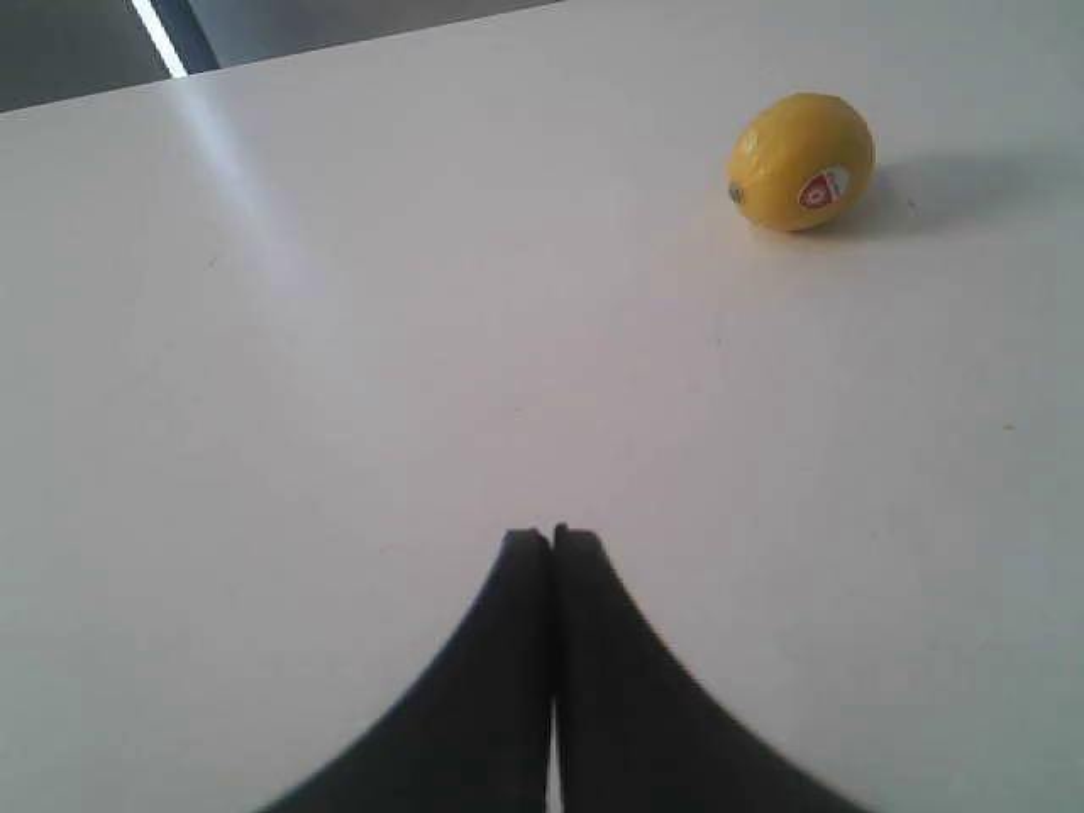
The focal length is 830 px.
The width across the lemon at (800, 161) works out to 6.1 cm.
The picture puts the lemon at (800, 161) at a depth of 34.4 cm.
